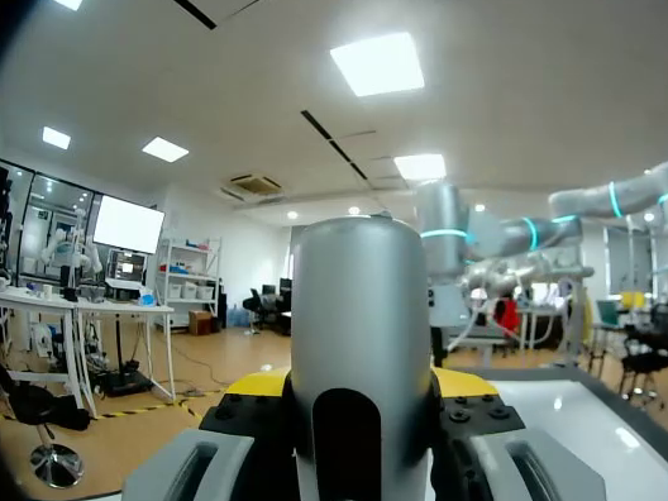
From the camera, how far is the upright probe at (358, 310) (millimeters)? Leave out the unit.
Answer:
77
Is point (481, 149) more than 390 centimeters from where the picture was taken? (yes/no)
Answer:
no
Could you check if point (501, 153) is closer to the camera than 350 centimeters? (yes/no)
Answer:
yes
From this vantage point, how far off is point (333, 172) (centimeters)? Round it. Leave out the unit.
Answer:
374
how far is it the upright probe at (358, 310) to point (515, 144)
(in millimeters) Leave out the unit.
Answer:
3231
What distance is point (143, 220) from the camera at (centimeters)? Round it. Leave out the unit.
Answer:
177
